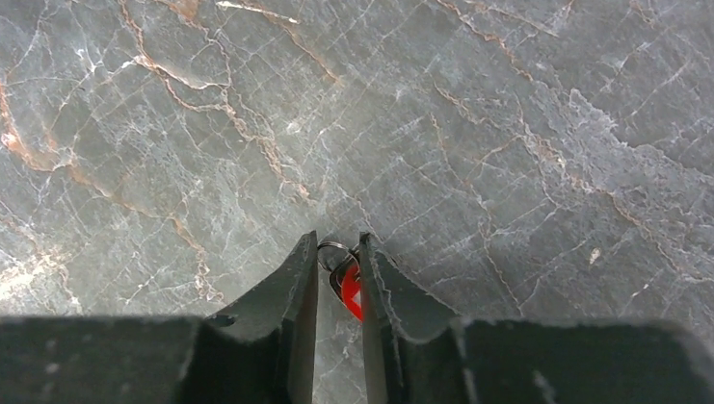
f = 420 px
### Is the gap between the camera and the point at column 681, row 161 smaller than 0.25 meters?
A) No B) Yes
B)

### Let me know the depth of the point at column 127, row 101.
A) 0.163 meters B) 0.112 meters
A)

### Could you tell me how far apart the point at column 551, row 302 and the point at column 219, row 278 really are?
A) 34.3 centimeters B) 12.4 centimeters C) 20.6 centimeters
B)

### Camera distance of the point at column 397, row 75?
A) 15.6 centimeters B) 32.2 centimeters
A)

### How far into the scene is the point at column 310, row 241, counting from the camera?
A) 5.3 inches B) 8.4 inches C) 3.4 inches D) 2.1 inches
A)

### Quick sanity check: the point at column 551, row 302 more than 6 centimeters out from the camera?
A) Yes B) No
A)

